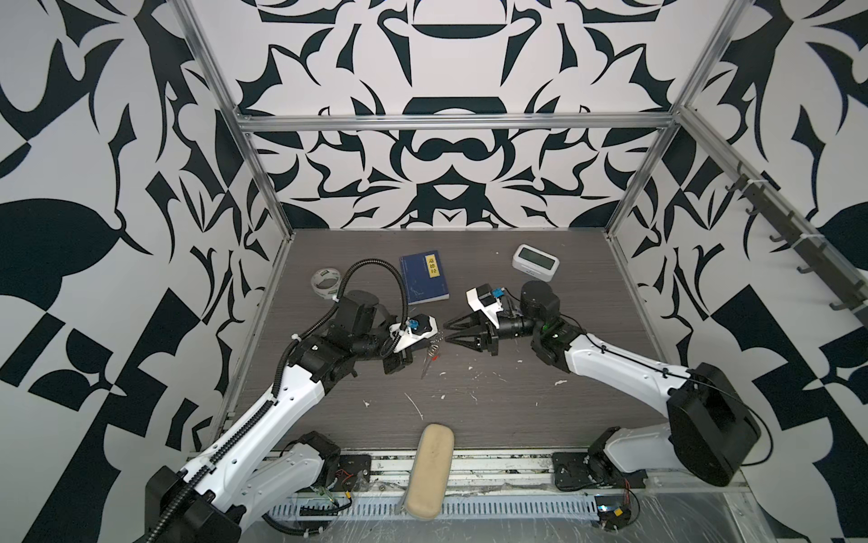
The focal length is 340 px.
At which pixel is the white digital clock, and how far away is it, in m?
(544, 265), 1.075 m
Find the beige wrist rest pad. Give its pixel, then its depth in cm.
(430, 474), 72.5 cm
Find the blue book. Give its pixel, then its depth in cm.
(423, 271), 110.7 cm
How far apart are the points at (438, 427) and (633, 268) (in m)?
0.860
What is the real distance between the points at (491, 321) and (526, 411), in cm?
34.1
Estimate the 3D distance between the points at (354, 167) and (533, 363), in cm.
78.4
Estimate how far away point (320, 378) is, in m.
0.505
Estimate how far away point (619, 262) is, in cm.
119.7
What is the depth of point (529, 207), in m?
1.219
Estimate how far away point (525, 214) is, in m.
1.235
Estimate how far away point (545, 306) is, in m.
0.610
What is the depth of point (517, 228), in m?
1.283
